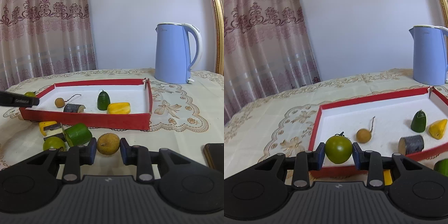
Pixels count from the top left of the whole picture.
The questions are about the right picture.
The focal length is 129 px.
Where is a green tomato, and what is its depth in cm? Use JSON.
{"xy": [339, 149], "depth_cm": 12.8}
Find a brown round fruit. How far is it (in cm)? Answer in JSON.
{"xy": [363, 135], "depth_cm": 22.2}
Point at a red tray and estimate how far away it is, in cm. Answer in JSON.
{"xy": [374, 99], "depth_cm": 31.6}
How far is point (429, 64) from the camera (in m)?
0.36
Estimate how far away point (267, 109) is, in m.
0.48
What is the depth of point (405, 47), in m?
0.95
